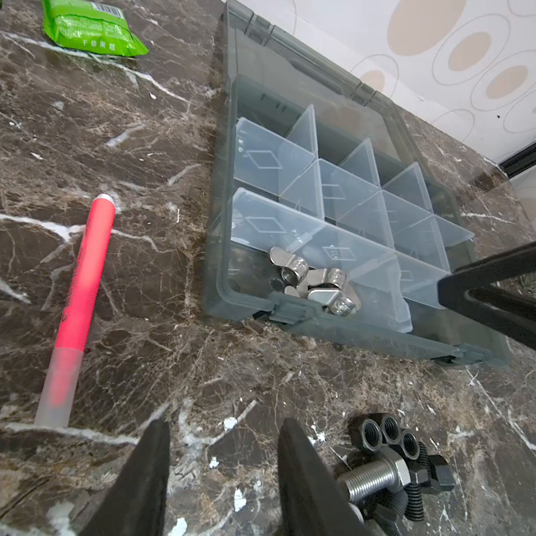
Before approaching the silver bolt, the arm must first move 10.4 cm to the right and 12.8 cm down.
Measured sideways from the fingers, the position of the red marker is 7.9 cm to the left.
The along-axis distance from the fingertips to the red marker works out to 8.9 cm.
